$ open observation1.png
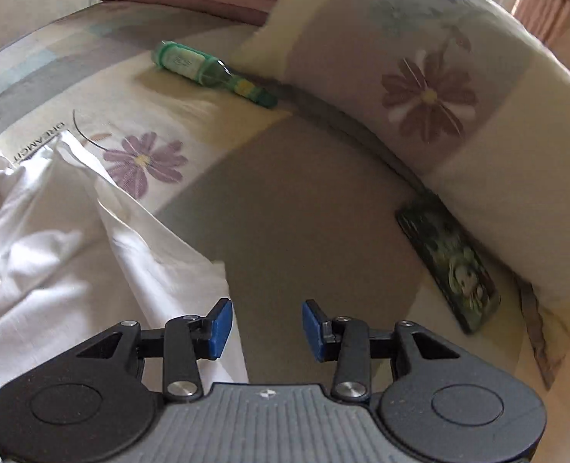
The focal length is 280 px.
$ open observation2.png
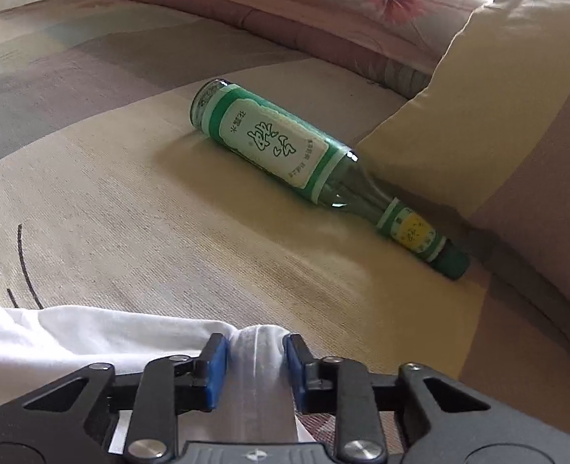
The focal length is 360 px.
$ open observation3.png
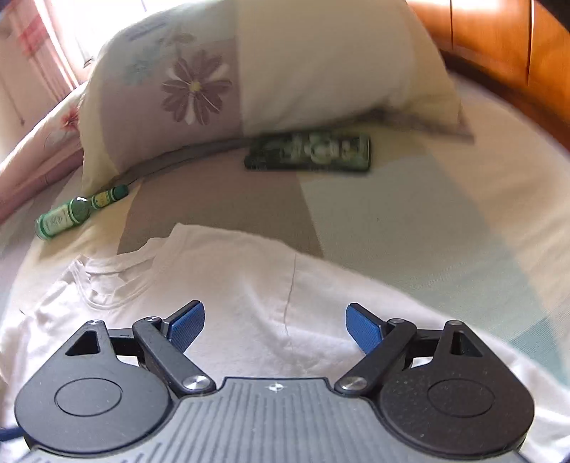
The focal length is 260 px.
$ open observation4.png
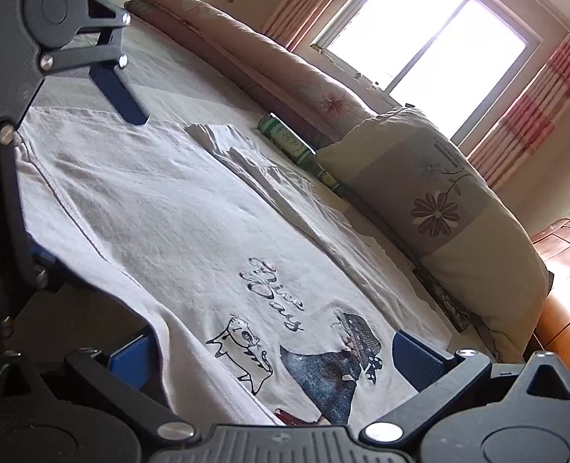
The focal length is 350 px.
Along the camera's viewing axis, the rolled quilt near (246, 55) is 1058 mm out.
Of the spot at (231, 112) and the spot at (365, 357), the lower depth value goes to the spot at (365, 357).
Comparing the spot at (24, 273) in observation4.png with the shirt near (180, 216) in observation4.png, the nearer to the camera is the spot at (24, 273) in observation4.png.
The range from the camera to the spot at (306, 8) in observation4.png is 2407 mm.
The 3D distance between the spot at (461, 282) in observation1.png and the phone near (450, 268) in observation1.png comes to 20 mm.
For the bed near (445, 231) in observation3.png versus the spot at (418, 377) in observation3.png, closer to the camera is the spot at (418, 377) in observation3.png.
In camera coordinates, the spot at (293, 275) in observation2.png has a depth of 215 mm.
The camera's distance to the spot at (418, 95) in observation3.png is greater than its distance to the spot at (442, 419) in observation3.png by 246 mm.
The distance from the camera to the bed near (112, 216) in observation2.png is 216 mm.
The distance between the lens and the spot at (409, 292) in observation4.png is 524 mm.
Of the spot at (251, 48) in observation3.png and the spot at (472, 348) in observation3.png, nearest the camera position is the spot at (472, 348) in observation3.png.
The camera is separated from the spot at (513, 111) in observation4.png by 2129 mm.
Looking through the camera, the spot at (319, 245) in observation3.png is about 237 mm away.
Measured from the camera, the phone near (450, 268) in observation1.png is 268 mm away.
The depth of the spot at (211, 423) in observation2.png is 125 mm.
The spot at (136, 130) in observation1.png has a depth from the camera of 313 mm.
